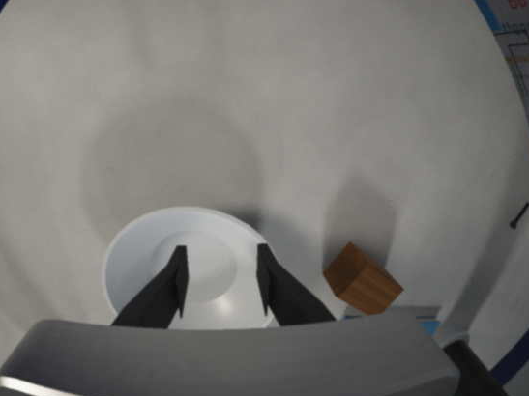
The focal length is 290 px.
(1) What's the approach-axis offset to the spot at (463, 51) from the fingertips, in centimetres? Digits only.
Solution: 5.8
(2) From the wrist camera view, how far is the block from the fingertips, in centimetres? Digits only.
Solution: 11.3
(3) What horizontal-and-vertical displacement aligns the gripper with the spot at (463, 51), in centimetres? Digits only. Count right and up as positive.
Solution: [21.6, 15.6]
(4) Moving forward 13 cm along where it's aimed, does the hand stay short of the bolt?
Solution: No
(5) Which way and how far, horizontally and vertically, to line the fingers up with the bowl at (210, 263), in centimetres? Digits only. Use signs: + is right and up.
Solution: [-0.9, -3.3]
